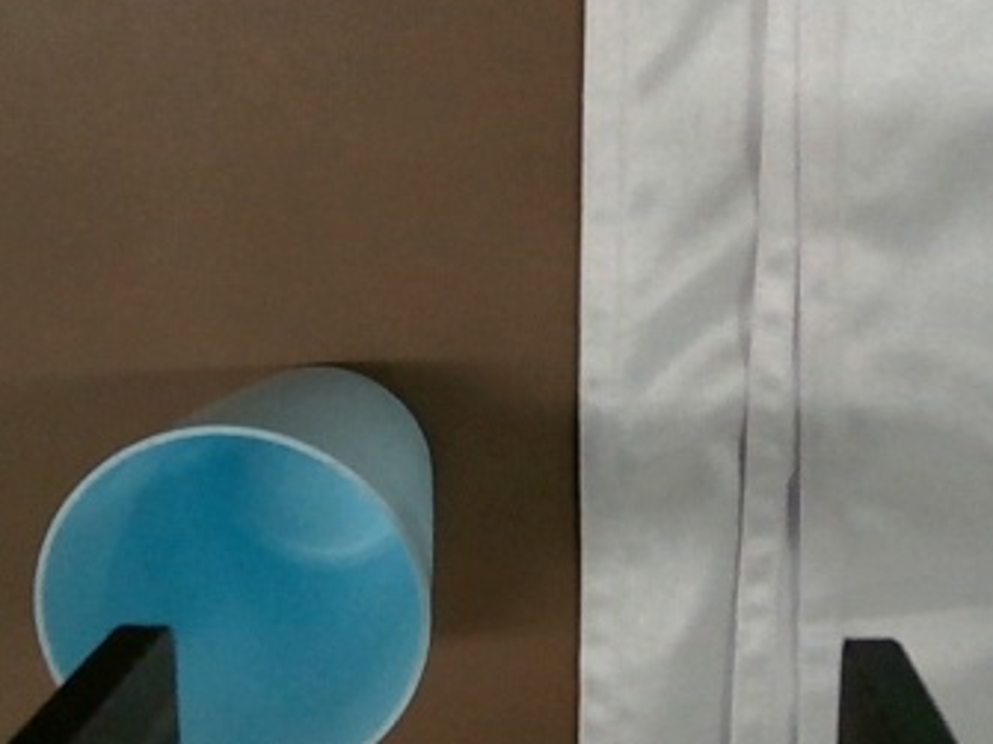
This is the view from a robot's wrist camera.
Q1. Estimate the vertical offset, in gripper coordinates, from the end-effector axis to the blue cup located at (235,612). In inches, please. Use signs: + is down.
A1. 1.4

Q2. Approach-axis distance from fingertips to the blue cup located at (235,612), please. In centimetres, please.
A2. 11.2

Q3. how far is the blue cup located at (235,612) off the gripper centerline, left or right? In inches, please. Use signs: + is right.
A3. -2.9

